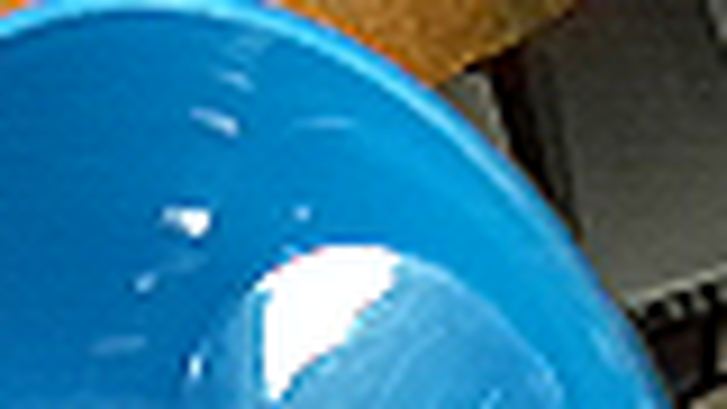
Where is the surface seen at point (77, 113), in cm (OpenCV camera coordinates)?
(-5.3, -1.7, 16.8)

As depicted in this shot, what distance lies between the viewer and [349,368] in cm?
18.6

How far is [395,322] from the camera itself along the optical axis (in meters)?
0.180

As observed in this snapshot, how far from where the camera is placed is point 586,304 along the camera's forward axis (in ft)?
0.397

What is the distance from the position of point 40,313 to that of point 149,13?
3.24 inches

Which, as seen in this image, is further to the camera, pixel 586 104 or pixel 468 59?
pixel 468 59

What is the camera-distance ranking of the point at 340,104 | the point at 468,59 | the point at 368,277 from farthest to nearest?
1. the point at 468,59
2. the point at 368,277
3. the point at 340,104

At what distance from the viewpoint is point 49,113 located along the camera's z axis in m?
0.168

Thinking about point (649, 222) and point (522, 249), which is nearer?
point (522, 249)

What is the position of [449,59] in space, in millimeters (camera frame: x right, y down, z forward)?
(107, -179, 1005)

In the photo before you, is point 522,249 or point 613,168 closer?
point 522,249

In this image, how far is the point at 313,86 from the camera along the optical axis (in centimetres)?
14.5

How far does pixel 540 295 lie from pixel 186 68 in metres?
0.075

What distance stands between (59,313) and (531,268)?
0.110 metres

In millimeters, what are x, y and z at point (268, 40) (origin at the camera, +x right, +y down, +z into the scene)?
(-15, -27, 139)

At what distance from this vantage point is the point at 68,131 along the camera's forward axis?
172 millimetres

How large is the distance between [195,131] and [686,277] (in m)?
0.453

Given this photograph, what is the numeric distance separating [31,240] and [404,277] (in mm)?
77

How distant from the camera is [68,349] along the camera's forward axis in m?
0.197

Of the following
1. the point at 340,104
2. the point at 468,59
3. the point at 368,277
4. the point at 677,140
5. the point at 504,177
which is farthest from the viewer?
the point at 468,59

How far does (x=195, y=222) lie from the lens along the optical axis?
18.9 centimetres

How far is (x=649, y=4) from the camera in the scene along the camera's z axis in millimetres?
561

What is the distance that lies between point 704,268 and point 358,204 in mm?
424
